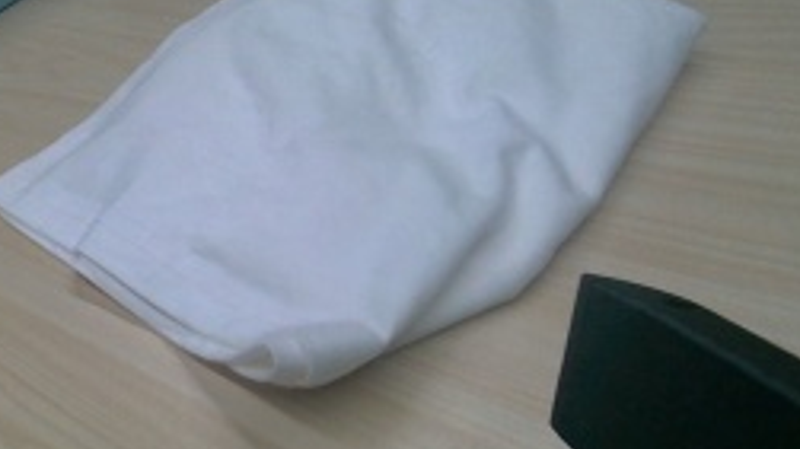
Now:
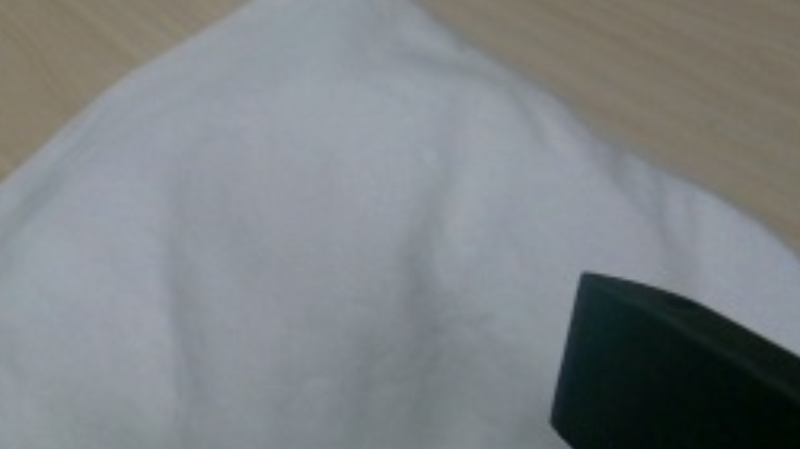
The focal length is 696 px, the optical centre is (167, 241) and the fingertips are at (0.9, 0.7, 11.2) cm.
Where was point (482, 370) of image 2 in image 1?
[443, 65]
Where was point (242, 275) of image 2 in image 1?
[282, 51]
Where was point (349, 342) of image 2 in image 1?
[356, 61]
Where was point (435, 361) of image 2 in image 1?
[411, 67]
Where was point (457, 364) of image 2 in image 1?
[426, 66]
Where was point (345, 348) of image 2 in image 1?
[355, 64]
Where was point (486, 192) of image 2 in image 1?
out of view
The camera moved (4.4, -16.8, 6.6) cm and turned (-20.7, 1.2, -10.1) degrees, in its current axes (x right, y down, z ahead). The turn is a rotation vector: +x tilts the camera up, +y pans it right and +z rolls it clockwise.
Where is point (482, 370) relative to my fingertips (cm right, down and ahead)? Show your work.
Match in image 1: (443, 65)
Lens distortion: small
Corrected for the turn = (443, 65) rotated by (20.7, -1.2, 10.1) degrees = (525, -176)
Disparity in y = -176 - 370 = -546 px
Pixels from centre = -176 - 241 = -417 px
Depth = (focal length × move down - pixels from centre × move ahead) / disparity = (696 × (-16.8) - (-417) × 6.6) / (-546) = (-11692.8 - (-2752.2)) / (-546) = -8940.6 / (-546) = 16.4 cm
Right of the camera = (x - centre x) × depth / focal length = (482 - 167) × 16.4 / 696 = 7.4 cm
Down from the camera = (y - centre y) × depth / focal length = (370 - 241) × 16.4 / 696 = 3.0 cm
From the fingertips = (right, down, depth) - fingertips = (7.4, 3.0, 16.4) - (0.9, 0.7, 11.2) = (6.5, 2.3, 5.2) cm
Between the fingers? no
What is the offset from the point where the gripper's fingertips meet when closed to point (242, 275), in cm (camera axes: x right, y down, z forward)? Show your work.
Match in image 1: (282, 51)
Lens distortion: small
Corrected for the turn = (282, 51) rotated by (20.7, -1.2, 10.1) degrees = (349, -232)
Disparity in y = -232 - 275 = -507 px
Pixels from centre = -232 - 241 = -473 px
Depth = (focal length × move down - pixels from centre × move ahead) / disparity = (696 × (-16.8) - (-473) × 6.6) / (-507) = (-11692.8 - (-3121.8)) / (-507) = -8571 / (-507) = 16.9 cm
Right of the camera = (x - centre x) × depth / focal length = (242 - 167) × 16.9 / 696 = 1.8 cm
Down from the camera = (y - centre y) × depth / focal length = (275 - 241) × 16.9 / 696 = 0.8 cm
From the fingertips = (right, down, depth) - fingertips = (1.8, 0.8, 16.9) - (0.9, 0.7, 11.2) = (0.9, 0.1, 5.7) cm
Between the fingers? no
